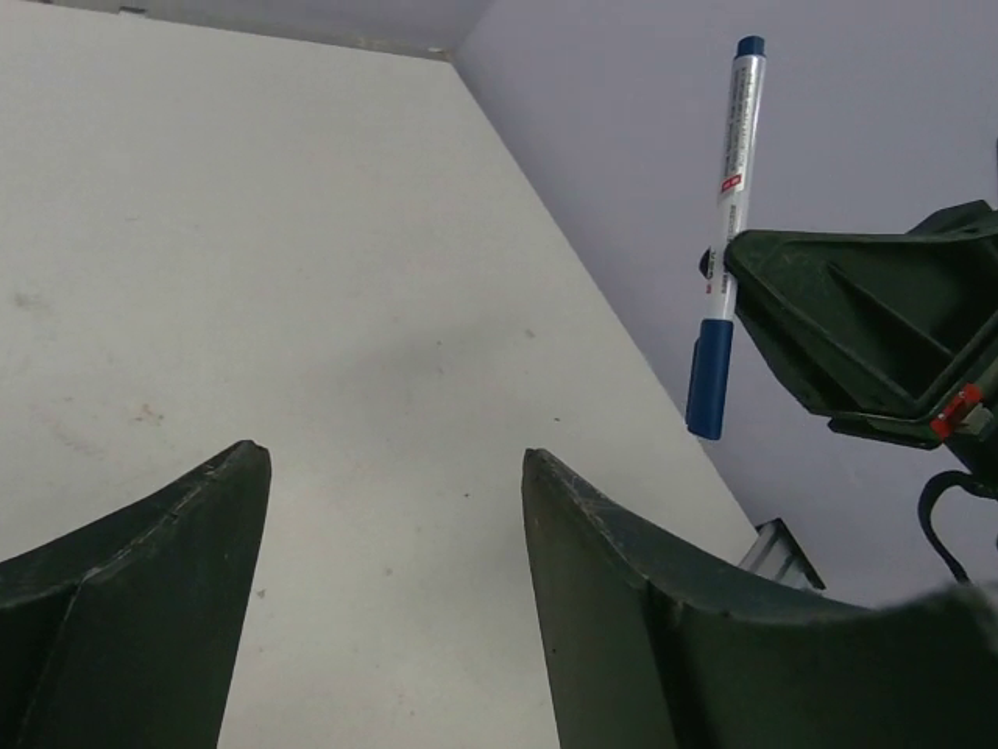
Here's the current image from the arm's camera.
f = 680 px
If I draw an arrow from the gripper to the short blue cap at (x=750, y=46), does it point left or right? right
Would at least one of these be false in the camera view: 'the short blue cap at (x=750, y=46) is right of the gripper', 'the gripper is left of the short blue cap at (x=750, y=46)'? no
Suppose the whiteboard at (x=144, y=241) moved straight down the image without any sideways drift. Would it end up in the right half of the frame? no
